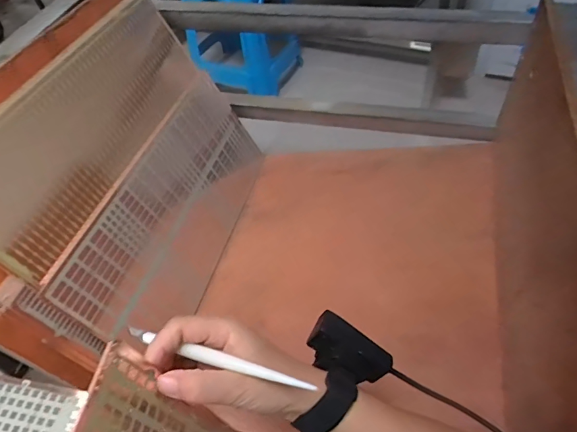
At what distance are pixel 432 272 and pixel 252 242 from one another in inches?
14.17

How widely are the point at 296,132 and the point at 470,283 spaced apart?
0.77m

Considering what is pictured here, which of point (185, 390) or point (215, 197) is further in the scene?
point (215, 197)

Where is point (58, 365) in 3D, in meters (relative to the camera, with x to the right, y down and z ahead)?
(-0.324, 0.210, 0.600)

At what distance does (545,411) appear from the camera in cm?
41.4

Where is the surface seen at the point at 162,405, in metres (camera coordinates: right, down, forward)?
(-0.088, 0.132, 0.296)

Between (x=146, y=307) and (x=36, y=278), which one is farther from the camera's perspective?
(x=146, y=307)

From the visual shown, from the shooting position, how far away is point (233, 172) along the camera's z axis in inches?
35.77

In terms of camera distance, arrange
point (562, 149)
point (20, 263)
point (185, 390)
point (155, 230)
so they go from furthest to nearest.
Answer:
point (155, 230) > point (20, 263) > point (562, 149) > point (185, 390)

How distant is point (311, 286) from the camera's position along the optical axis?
0.74 meters

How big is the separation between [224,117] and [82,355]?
536mm

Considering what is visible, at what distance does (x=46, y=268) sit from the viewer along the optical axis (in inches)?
22.06

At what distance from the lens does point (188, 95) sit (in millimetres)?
825

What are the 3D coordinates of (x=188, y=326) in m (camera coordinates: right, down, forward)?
(-0.073, 0.081, 0.310)

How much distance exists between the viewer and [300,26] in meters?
0.74

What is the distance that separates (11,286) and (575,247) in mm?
659

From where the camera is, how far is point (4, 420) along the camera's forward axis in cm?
46.9

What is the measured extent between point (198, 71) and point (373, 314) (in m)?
0.59

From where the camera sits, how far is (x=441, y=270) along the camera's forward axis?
0.64m

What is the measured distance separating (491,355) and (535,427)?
0.13m

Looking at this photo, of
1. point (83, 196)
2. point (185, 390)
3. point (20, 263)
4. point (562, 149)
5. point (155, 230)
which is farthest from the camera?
point (155, 230)

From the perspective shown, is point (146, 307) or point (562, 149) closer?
point (562, 149)

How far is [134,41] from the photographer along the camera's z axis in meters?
0.73
